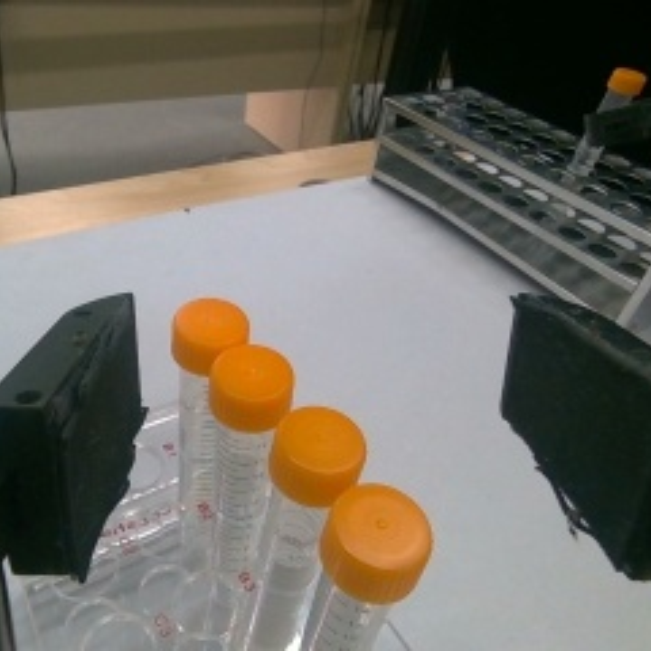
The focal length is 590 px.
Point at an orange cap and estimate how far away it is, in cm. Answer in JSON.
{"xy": [375, 530], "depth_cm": 11.4}
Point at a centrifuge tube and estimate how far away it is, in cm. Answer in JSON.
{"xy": [210, 324], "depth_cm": 15.6}
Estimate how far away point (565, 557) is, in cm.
25.1
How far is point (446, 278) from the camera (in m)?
0.41
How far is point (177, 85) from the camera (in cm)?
155.1
